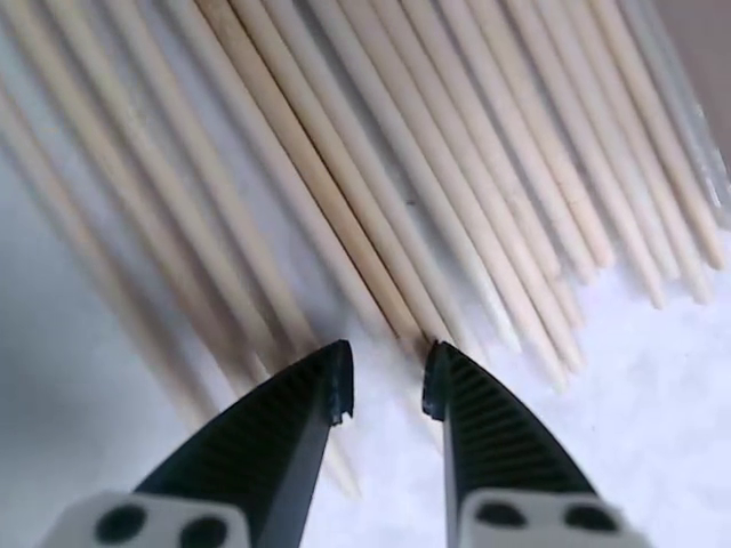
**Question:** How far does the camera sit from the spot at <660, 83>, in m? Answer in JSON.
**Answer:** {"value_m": 0.135}

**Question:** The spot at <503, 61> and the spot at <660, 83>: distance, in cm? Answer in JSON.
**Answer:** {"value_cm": 4.3}

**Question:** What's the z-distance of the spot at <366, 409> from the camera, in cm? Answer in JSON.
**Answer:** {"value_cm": 14.1}

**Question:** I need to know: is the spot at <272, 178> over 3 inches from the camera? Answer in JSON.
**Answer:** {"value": true}

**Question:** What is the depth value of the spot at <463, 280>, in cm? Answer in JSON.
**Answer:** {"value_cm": 14.1}

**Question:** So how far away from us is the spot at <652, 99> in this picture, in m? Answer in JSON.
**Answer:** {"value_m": 0.134}

